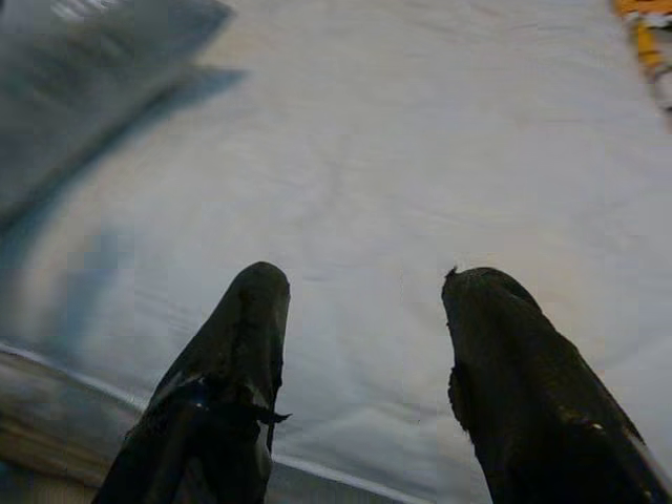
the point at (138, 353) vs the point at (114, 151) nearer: point at (138, 353)
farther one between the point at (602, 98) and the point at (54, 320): point at (602, 98)
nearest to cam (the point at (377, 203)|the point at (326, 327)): point at (326, 327)
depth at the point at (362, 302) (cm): 31
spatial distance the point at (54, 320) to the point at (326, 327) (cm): 23
